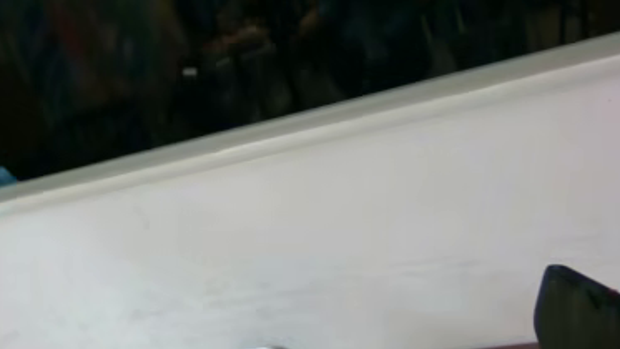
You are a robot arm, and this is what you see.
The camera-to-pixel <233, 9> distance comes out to 64.6 centimeters.
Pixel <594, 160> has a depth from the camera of 64.9 centimeters.
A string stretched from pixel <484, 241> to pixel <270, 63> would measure 34.9 centimeters.
